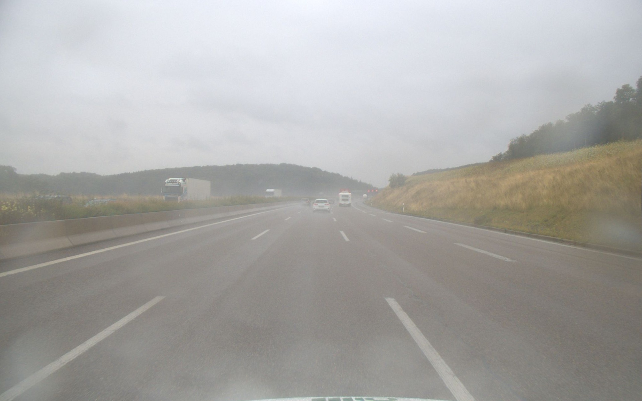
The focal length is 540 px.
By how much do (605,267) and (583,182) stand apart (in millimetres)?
22175

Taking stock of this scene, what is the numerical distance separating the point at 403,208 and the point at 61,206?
44047 millimetres

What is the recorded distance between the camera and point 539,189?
3783 centimetres

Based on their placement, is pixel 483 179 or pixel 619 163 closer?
pixel 619 163

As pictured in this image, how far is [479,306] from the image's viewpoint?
792 centimetres

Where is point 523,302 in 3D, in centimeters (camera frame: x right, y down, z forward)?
(296, 151, 812)

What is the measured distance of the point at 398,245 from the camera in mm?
17712

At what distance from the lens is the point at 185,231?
24.8 metres

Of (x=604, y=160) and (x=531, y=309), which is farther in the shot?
(x=604, y=160)

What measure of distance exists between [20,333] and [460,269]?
8.60 metres

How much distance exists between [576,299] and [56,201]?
14.8 metres

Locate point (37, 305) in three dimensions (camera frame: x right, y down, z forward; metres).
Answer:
(-4.20, 1.50, 7.85)

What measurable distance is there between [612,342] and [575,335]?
0.40 meters

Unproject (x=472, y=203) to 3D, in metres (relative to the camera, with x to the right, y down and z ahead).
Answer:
(13.13, 0.52, 48.37)

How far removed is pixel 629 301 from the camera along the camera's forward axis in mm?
8135

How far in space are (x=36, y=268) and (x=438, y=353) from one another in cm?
999

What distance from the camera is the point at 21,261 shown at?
1291cm

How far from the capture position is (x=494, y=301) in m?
8.32

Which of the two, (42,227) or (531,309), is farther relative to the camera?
(42,227)

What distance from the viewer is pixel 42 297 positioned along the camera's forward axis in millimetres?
8490

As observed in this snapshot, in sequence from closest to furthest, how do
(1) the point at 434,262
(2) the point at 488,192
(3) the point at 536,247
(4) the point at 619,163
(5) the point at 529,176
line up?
(1) the point at 434,262 < (3) the point at 536,247 < (4) the point at 619,163 < (5) the point at 529,176 < (2) the point at 488,192

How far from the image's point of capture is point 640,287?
9751mm

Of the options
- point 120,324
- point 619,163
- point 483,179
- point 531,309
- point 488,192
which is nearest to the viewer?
point 120,324
